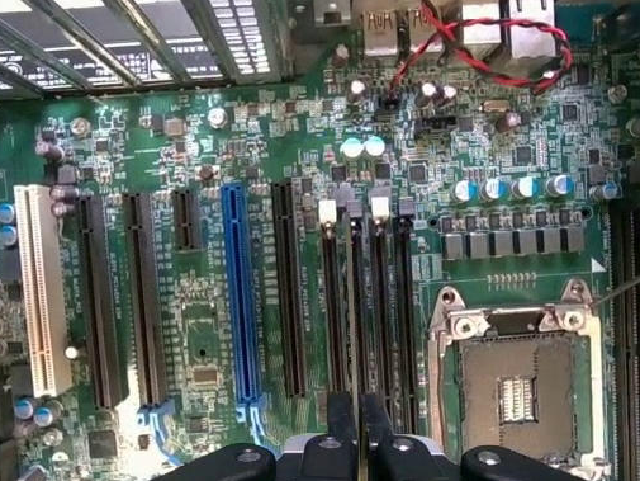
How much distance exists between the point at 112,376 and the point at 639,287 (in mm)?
233

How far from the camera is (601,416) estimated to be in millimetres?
217

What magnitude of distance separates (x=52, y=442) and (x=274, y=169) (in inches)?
6.07

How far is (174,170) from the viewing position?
216 millimetres

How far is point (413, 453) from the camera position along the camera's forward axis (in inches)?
4.19

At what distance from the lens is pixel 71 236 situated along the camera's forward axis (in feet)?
0.70

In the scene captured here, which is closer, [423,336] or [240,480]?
[240,480]

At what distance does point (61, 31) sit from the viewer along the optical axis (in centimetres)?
15.7

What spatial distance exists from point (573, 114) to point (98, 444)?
0.25m

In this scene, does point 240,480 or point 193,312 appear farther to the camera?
point 193,312

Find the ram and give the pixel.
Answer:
(352, 333)

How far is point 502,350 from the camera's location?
0.21 metres

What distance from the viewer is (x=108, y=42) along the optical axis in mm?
168

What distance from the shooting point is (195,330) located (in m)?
0.22

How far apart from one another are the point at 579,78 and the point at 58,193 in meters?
0.23

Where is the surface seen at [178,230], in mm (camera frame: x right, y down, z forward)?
(-59, -4, 207)

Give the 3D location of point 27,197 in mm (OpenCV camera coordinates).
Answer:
(-118, -17, 200)
